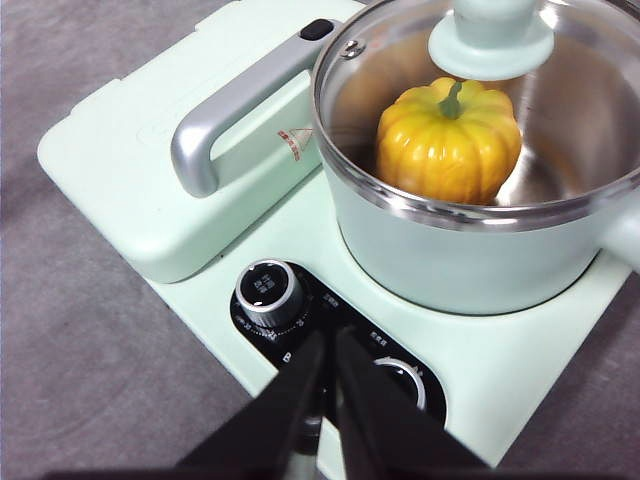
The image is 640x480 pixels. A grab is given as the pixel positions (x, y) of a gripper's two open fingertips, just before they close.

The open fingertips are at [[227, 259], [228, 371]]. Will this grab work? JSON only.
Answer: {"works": false, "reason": "slips"}

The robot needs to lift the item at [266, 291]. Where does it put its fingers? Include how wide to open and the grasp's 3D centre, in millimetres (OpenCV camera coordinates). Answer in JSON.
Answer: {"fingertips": [[267, 247], [287, 354]], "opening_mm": 69, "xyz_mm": [-29, 33, 253]}

